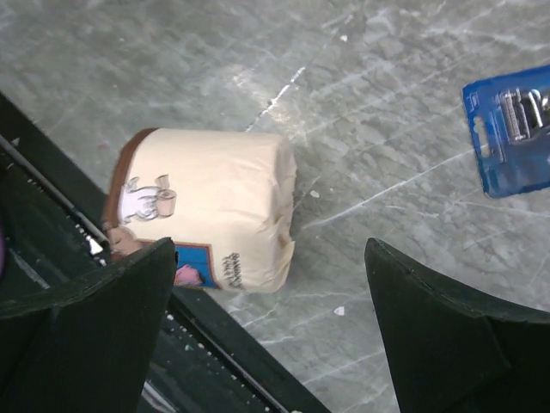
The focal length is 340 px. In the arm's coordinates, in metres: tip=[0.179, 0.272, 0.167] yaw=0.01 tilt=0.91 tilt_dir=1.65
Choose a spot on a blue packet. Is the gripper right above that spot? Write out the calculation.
Blue packet: at (507, 107)
Going straight down, the gripper lands at: (283, 237)
Error right in the image: about 0.184 m
Error up in the image: about 0.105 m
Image right, in the arm's axes = (cos(yaw), sin(yaw)) = (cos(0.01), sin(0.01)) = (1.000, 0.010)
Image up, in the arm's axes = (-sin(yaw), cos(yaw)) = (-0.010, 1.000)
Move = error right * image right + error up * image up = 0.184 * (1.000, 0.010) + 0.105 * (-0.010, 1.000) = (0.183, 0.107) m
Goal = tip + move = (0.179, 0.272) + (0.183, 0.107) = (0.362, 0.379) m
Length of the move = sqrt(0.183^2 + 0.107^2) = 0.212 m
Lined up (within 0.02 m)? 0.212 >= 0.02, so no
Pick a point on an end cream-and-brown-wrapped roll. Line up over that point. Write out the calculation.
End cream-and-brown-wrapped roll: at (212, 191)
Going straight down, the gripper lands at: (283, 237)
Error right in the image: about -0.041 m
Error up in the image: about 0.028 m
Image right, in the arm's axes = (cos(yaw), sin(yaw)) = (cos(0.01), sin(0.01)) = (1.000, 0.010)
Image up, in the arm's axes = (-sin(yaw), cos(yaw)) = (-0.010, 1.000)
Move = error right * image right + error up * image up = -0.041 * (1.000, 0.010) + 0.028 * (-0.010, 1.000) = (-0.041, 0.028) m
Goal = tip + move = (0.179, 0.272) + (-0.041, 0.028) = (0.138, 0.300) m
Length of the move = sqrt((-0.041)^2 + 0.028^2) = 0.050 m
Already lined up (within 0.02 m)? 0.050 >= 0.02, so no
